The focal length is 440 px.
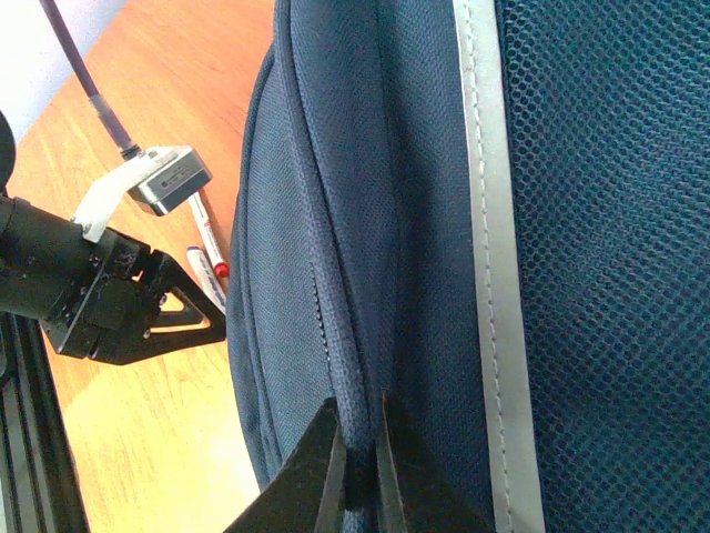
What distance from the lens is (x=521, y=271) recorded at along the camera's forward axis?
115 millimetres

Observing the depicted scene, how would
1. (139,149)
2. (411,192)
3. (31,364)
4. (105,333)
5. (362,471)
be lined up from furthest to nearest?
1. (31,364)
2. (139,149)
3. (105,333)
4. (411,192)
5. (362,471)

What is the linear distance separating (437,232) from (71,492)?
405 millimetres

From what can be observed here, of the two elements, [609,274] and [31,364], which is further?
[31,364]

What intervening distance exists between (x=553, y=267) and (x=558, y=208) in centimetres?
1.6

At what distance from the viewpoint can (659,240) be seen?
10.8 cm

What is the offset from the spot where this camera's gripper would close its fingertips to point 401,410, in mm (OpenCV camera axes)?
(7, -7, -14)

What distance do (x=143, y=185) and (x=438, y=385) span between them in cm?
20.5

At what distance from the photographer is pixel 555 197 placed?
11.6 cm

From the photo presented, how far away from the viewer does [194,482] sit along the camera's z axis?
29.1cm

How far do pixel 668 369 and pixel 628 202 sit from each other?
0.139 ft

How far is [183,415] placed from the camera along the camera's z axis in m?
0.315

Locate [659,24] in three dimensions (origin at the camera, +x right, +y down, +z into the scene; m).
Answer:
(0.081, -0.064, 0.114)

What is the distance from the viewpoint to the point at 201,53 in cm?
46.6

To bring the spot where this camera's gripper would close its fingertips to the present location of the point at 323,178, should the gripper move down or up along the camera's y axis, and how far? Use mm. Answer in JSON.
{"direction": "up", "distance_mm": 54}

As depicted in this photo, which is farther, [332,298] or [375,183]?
[375,183]

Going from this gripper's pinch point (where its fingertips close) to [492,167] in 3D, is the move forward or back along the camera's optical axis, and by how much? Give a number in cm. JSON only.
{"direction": "forward", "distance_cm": 2.1}

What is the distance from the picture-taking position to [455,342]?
11.8 centimetres

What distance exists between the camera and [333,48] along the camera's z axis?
115 mm

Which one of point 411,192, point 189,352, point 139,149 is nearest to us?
point 411,192

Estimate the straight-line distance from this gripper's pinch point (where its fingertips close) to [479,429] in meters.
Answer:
0.037

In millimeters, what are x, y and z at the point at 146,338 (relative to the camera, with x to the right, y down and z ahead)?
(-117, 41, 243)

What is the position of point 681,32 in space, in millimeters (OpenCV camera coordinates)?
(85, -61, 113)

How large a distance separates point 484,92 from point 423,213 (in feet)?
0.121

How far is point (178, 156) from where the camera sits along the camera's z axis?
0.254 metres

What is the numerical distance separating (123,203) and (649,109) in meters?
0.462

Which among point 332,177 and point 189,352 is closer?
point 332,177
